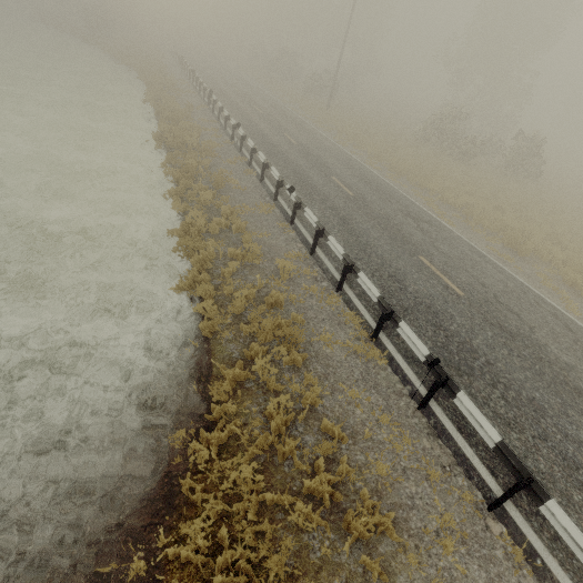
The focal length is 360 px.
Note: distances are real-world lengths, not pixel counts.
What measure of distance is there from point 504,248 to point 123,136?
1942 centimetres

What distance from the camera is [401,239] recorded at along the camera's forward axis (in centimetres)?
1325

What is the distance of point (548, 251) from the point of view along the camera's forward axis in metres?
15.9

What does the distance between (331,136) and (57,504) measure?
26952 millimetres

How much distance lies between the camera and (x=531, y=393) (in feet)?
25.3

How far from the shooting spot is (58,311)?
8.16 m

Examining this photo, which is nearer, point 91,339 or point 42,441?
point 42,441

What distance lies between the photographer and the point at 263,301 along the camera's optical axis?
9085mm

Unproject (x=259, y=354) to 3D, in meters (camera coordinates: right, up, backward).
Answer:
(-0.61, -1.22, -6.69)

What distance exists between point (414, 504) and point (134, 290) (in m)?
7.87

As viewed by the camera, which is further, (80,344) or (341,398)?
(80,344)

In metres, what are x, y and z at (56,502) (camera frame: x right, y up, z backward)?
(-3.34, -3.01, -4.93)

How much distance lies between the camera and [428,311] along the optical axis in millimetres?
9682

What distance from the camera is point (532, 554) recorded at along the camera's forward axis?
507cm

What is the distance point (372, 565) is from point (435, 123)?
31607 millimetres

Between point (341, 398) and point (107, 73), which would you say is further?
point (107, 73)

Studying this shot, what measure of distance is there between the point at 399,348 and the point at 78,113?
22307 mm

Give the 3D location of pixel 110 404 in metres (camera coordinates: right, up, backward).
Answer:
(-3.26, -2.06, -6.35)

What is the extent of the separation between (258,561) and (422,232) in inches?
504

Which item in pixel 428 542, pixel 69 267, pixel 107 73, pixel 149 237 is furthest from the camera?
pixel 107 73

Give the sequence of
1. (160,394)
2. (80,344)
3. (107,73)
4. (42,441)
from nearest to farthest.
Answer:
(42,441) → (160,394) → (80,344) → (107,73)

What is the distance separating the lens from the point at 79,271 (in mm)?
9528
